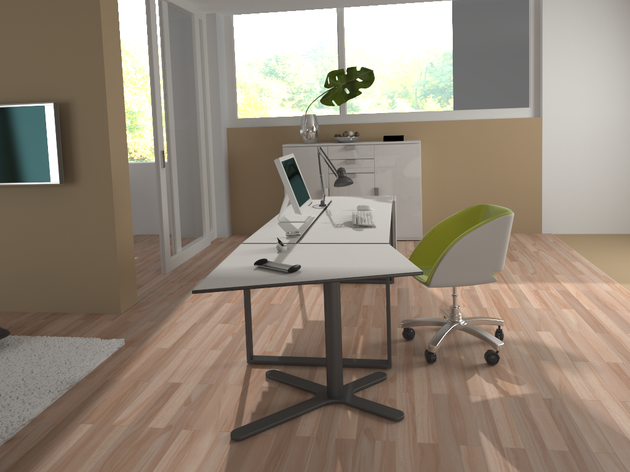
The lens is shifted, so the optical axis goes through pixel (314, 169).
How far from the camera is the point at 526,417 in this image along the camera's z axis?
2.41 meters

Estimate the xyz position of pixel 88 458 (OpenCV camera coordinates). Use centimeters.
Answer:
(-93, 119, 222)

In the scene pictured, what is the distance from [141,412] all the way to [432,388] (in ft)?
4.63

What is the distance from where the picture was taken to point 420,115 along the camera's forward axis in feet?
20.5

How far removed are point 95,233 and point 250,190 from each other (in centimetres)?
277

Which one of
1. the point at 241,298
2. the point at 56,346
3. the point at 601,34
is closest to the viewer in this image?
the point at 56,346

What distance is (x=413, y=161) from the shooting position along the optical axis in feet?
19.2

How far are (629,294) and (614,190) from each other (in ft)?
7.53

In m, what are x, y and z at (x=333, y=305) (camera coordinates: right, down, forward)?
(0.09, 0.65, 2.56)

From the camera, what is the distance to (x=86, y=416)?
255cm

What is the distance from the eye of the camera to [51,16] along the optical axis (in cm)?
380

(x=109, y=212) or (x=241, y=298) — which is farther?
(x=241, y=298)

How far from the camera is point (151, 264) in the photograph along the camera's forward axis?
5.32 m

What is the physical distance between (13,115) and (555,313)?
13.0 ft

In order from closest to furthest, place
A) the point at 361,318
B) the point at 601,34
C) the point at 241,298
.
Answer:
the point at 361,318 → the point at 241,298 → the point at 601,34

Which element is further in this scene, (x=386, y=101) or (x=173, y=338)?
(x=386, y=101)

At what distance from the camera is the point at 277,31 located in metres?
6.43

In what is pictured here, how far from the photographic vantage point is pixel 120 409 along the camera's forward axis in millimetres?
2595

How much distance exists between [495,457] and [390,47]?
484 centimetres

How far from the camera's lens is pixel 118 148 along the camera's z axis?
394cm

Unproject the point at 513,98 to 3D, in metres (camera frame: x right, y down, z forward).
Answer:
(2.23, -0.79, 6.10)

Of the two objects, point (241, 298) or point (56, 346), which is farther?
point (241, 298)

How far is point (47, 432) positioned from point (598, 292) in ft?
12.1
